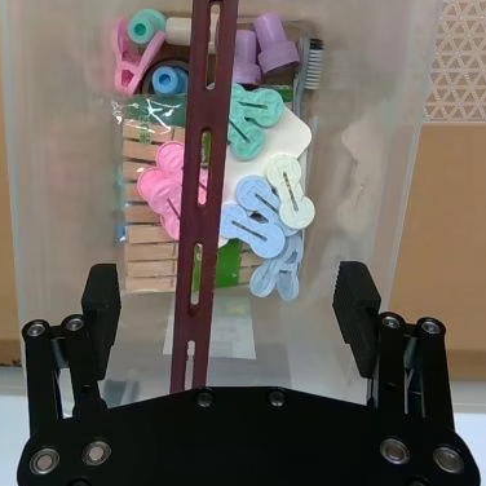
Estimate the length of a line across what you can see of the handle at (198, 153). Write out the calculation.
True size ≈ 1.7 cm
Edge pixels: (183, 152), (225, 155)
Apparent size = √((225 - 183)² + (155 - 152)²) = 42 px
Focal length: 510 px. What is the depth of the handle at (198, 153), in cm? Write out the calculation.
Depth = focal length × true size / apparent size = 510 × 1.7 / 42 = 20.6 cm
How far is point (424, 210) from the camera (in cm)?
39.1
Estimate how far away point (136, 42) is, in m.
0.329
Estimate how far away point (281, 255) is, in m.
0.360
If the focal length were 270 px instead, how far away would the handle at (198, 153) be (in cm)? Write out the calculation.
Depth = focal length × true size / apparent size = 270 × 1.7 / 42 = 10.9 cm
